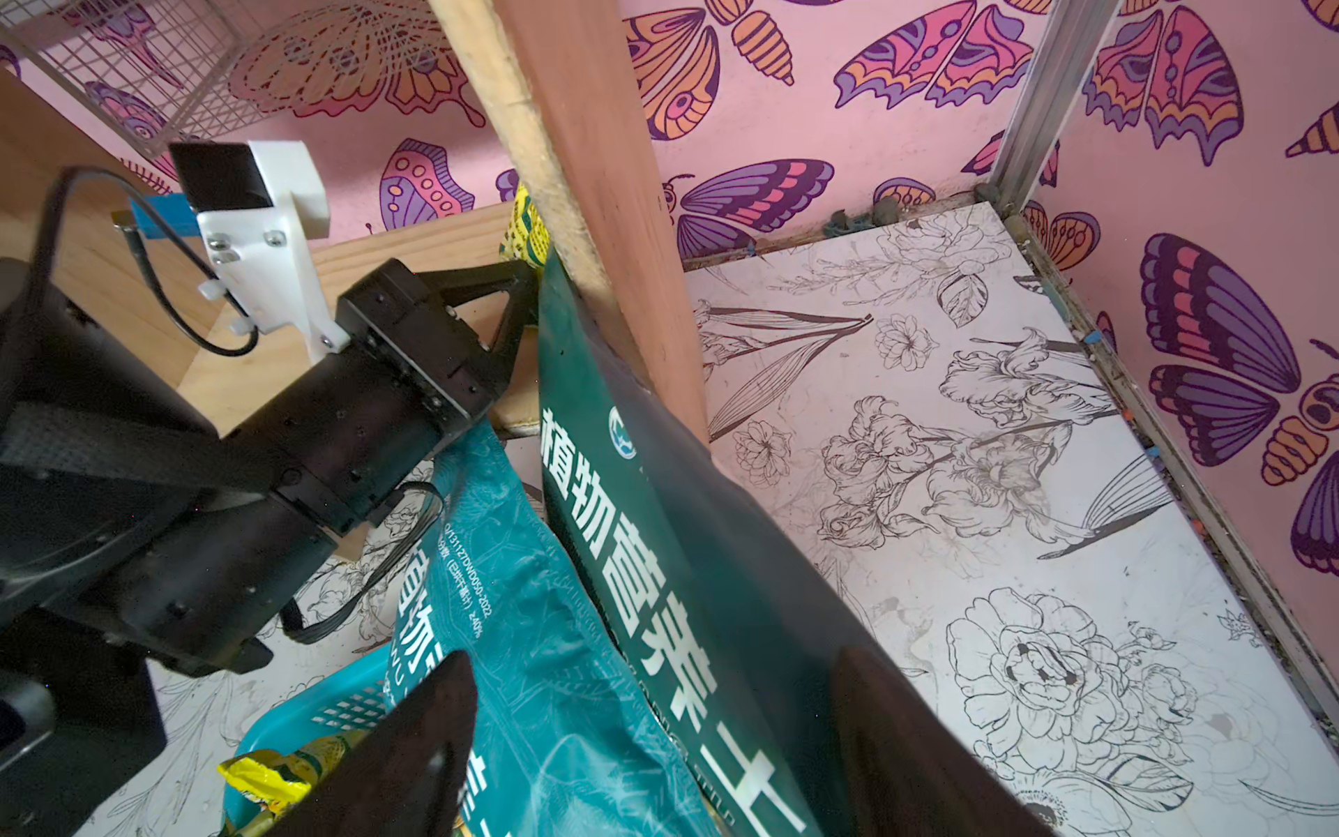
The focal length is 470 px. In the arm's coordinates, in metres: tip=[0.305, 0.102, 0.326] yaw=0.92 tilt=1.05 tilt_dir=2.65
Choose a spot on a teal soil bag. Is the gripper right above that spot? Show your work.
Teal soil bag: at (579, 765)
Where the gripper would land: (765, 716)
Offset right in the picture ≈ -0.047 m
Offset up in the picture ≈ -0.019 m
Picture right, in the arm's axes = (cos(yaw), sin(yaw)) = (cos(0.92), sin(0.92)) = (0.606, 0.796)
Picture up, in the arm's axes = (-sin(yaw), cos(yaw)) = (-0.796, 0.606)
Move = offset right × picture right + offset up × picture up = -0.047 × (0.606, 0.796) + (-0.019) × (-0.796, 0.606) = (-0.013, -0.049) m
Goal = tip + move = (0.305, 0.102) + (-0.013, -0.049) = (0.292, 0.053) m
Length of the move = √((-0.013)² + (-0.049)²) = 0.051 m
Lined up (within 0.02 m)? 0.051 ≥ 0.02, so no
